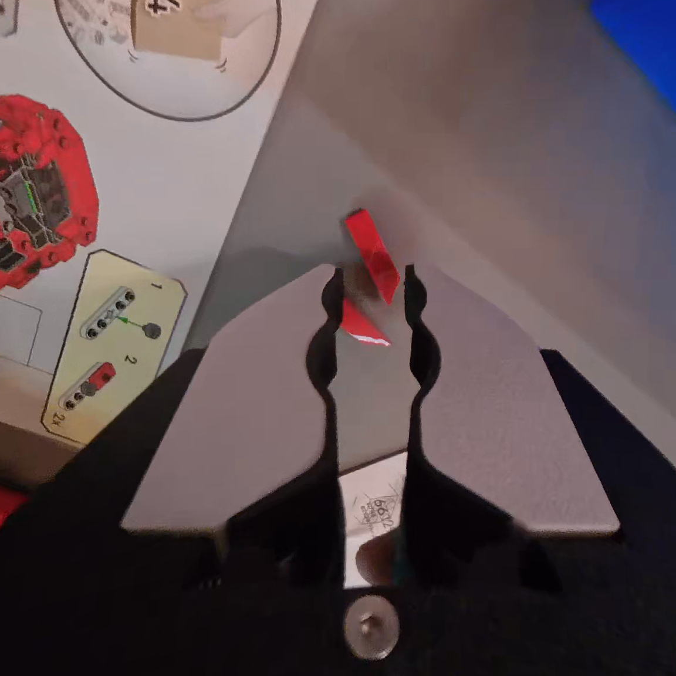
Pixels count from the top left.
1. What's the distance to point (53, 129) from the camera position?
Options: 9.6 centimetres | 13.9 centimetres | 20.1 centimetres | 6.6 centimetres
13.9 centimetres
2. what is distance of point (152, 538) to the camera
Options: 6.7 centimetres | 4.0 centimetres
6.7 centimetres
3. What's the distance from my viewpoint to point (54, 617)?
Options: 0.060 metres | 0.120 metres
0.060 metres
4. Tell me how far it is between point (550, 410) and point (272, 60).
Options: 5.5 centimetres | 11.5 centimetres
11.5 centimetres
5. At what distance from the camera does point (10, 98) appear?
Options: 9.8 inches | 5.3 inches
5.3 inches
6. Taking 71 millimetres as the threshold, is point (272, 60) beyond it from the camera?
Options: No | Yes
Yes
